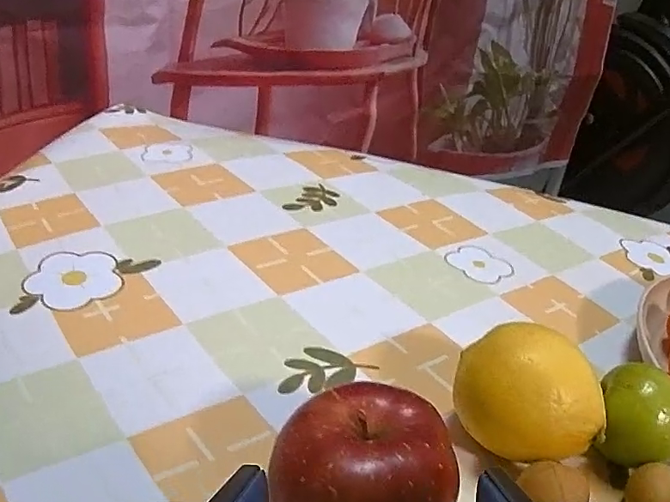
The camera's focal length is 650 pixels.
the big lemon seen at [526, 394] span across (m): 0.058
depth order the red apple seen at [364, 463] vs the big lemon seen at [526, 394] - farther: big lemon
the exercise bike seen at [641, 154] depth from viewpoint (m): 1.324
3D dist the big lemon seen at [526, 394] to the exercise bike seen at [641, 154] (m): 1.290
